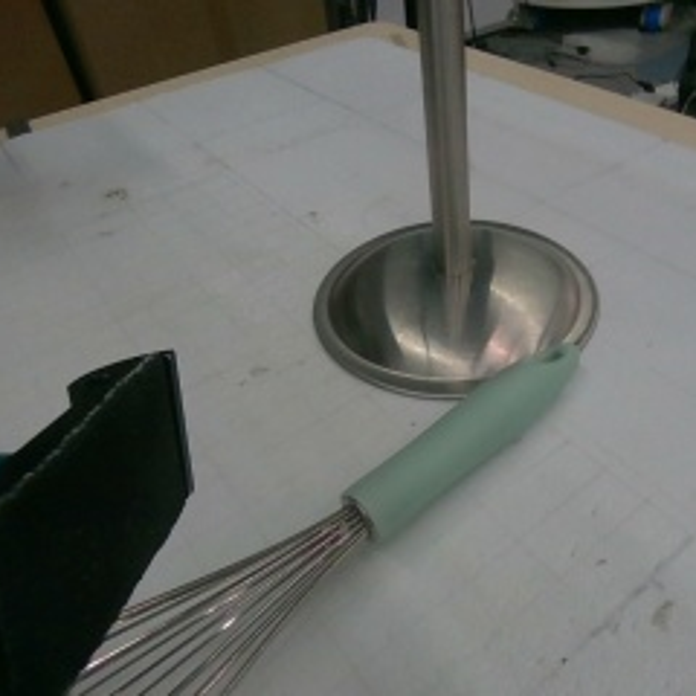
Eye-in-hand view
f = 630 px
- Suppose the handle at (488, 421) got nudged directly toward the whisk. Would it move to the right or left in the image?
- left
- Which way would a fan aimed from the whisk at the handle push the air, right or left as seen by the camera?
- right
